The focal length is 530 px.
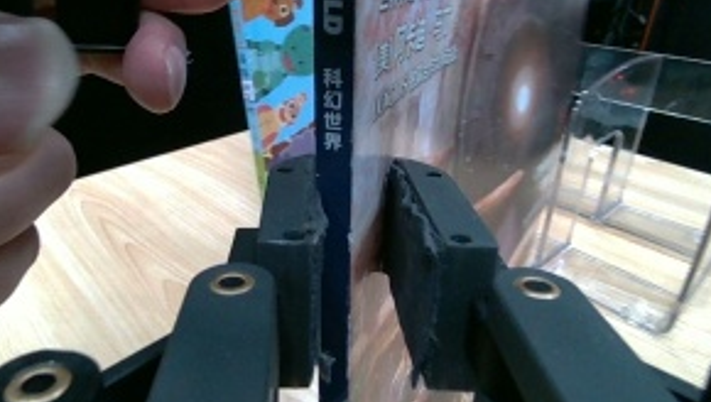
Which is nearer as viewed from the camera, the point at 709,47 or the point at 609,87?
the point at 609,87

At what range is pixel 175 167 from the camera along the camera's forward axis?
49.6 cm

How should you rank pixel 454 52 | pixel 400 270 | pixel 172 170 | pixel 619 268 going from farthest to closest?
pixel 172 170 > pixel 619 268 > pixel 454 52 > pixel 400 270

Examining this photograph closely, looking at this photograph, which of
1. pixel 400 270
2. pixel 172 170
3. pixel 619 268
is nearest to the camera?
pixel 400 270

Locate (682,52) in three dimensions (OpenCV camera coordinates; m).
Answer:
(1.028, -0.471, 1.755)

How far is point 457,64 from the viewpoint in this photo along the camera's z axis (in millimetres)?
136

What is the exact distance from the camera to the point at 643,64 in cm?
38.2

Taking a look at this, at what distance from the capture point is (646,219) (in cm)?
43.7

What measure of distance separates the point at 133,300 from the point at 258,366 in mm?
301

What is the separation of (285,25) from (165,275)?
180 mm

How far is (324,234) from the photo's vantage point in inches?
3.26

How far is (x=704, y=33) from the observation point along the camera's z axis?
166.8 cm

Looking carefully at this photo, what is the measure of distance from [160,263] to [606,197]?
33.6cm

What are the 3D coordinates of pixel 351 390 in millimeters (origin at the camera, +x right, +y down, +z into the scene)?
(-1, 33, 93)

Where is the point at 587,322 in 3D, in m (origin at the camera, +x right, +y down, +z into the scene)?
(0.028, 0.015, 0.068)

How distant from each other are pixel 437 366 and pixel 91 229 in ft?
1.25

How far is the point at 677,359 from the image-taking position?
306 mm

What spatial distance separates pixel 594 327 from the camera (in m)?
0.07

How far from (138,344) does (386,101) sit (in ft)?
0.84

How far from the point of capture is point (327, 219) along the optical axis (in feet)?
0.28

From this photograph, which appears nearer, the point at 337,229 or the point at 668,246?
the point at 337,229

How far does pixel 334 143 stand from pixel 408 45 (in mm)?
25

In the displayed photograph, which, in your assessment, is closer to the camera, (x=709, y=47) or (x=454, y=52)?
(x=454, y=52)
